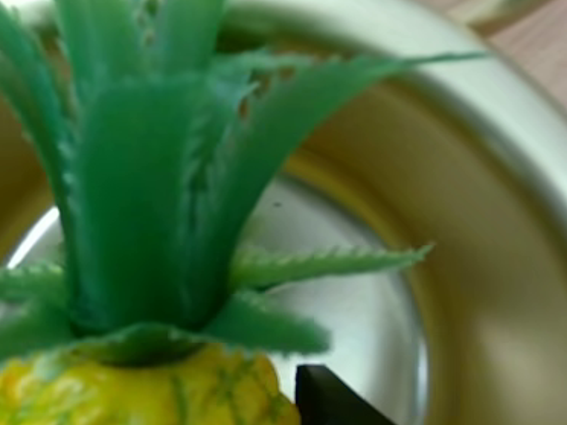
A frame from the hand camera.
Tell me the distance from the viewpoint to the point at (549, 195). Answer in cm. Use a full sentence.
The estimated depth of the point at (549, 195) from the camera is 9.2 centimetres.
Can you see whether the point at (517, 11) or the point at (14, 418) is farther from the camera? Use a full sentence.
In this photo, of the point at (517, 11) and the point at (14, 418), the more distant one is the point at (517, 11).
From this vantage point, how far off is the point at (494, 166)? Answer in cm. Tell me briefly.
The point at (494, 166) is at a depth of 9.5 centimetres.
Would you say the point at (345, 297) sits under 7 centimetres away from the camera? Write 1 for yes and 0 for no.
0
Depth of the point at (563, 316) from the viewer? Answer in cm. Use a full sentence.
The distance between the lens and the point at (563, 316) is 9.9 centimetres.
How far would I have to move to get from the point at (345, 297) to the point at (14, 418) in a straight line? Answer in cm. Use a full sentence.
The direct distance between the point at (345, 297) and the point at (14, 418) works out to 9.4 centimetres.
